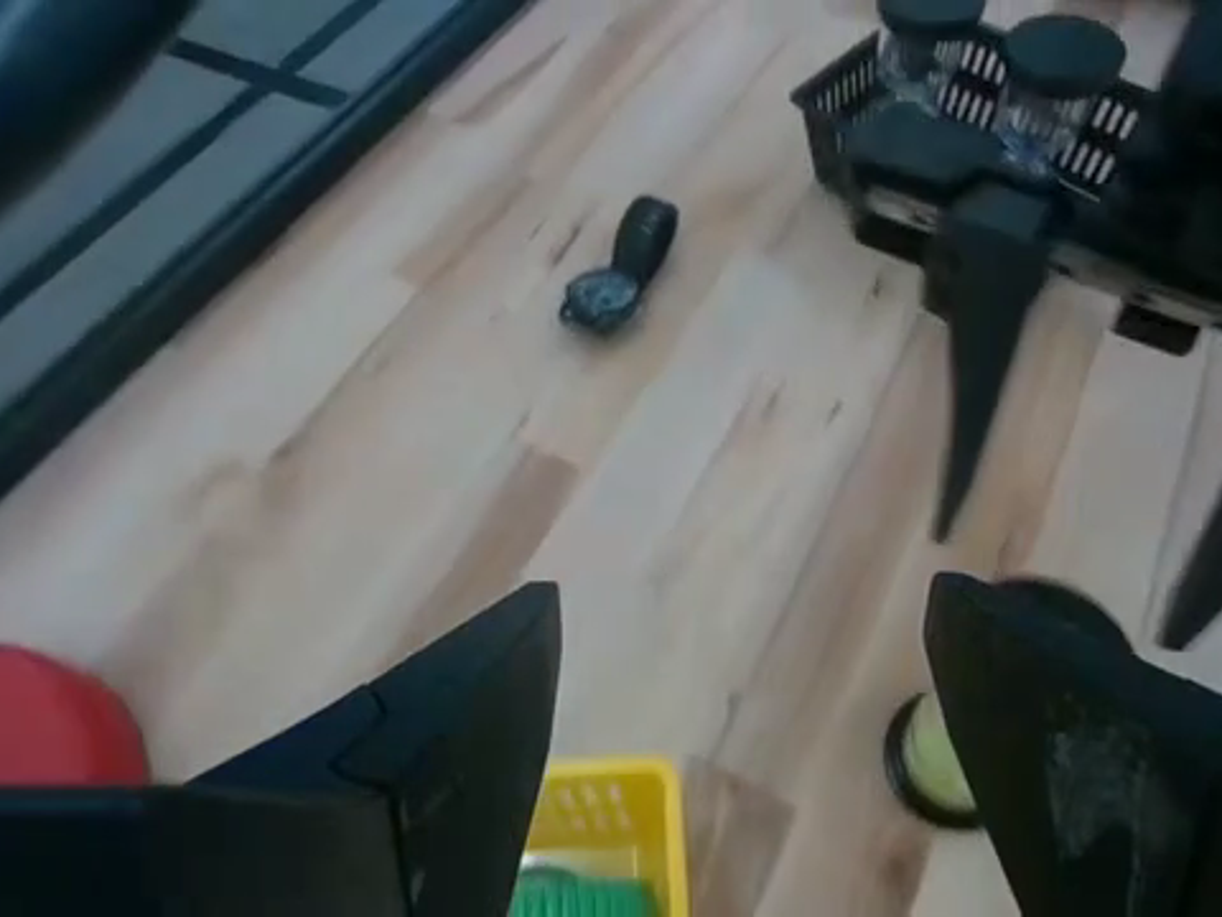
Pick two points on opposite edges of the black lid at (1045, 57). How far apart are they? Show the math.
True span ≈ 4.5 cm
Edge pixels: (1004, 57), (1123, 57)
Apparent span = 1123 − 1004 = 119 px
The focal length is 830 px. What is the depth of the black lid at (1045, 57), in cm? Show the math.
Distance from the camera = focal length × true span / apparent span = 830 × 4.5 / 119 = 31.4 cm
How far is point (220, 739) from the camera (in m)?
0.297
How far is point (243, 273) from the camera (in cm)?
42.4
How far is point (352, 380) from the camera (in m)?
0.382
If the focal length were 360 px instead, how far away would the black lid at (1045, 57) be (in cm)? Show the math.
Distance from the camera = focal length × true span / apparent span = 360 × 4.5 / 119 = 13.6 cm
